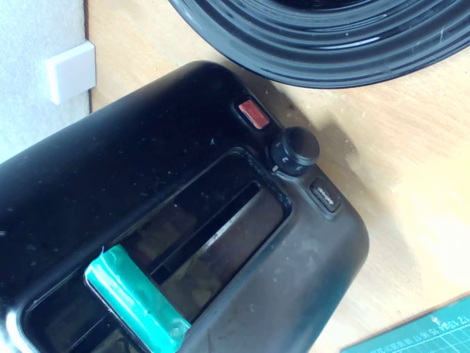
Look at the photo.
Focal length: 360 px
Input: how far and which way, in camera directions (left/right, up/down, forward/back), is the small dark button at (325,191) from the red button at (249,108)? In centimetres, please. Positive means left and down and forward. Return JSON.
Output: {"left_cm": -6.1, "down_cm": 6.6, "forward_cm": 0.2}
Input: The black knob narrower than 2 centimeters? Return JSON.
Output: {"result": false}
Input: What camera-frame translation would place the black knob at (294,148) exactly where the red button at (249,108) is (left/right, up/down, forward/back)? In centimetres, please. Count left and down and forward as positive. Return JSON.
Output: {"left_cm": 3.4, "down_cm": -3.4, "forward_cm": 2.0}
